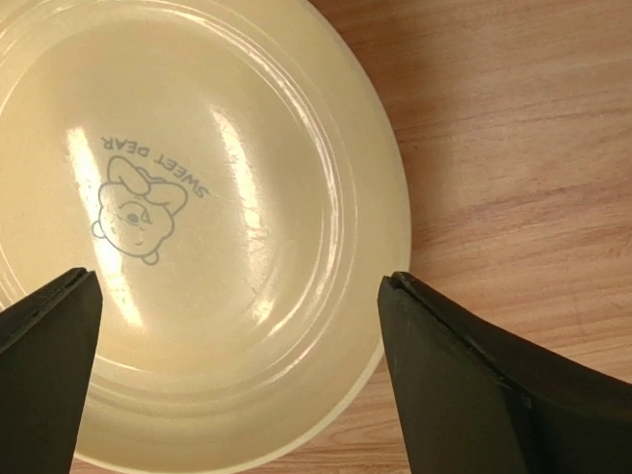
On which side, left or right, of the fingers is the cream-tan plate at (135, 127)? left
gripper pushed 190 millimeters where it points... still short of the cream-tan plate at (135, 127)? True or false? false
